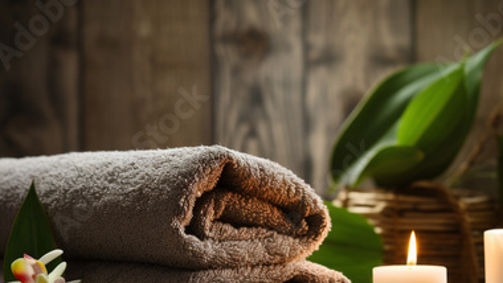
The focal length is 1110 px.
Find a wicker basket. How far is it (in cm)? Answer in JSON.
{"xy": [433, 230], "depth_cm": 134.8}
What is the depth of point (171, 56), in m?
1.65
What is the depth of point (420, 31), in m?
1.64
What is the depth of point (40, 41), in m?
1.64
